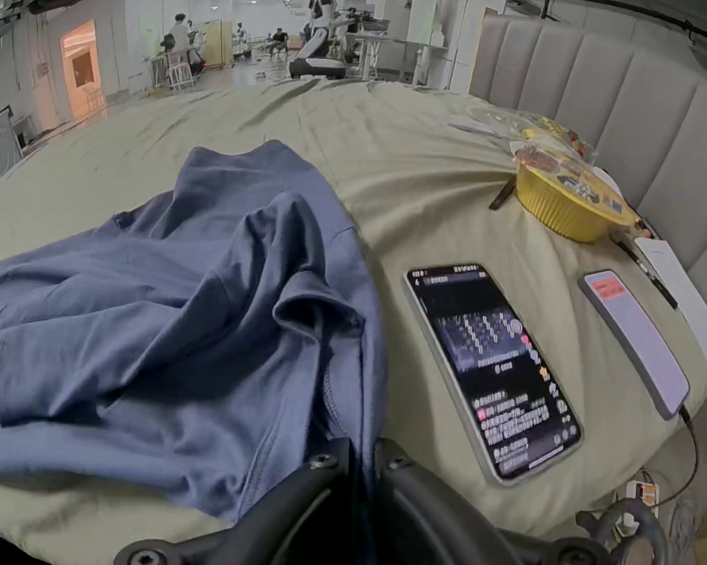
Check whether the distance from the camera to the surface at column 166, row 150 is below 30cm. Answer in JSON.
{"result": false}

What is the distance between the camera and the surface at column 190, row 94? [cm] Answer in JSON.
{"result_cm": 73.0}

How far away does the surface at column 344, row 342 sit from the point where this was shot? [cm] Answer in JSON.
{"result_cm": 14.1}

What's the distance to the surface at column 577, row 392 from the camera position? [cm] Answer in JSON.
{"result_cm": 14.7}

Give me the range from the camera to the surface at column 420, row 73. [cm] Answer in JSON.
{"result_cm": 343.3}

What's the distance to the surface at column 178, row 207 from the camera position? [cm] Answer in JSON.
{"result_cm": 21.6}

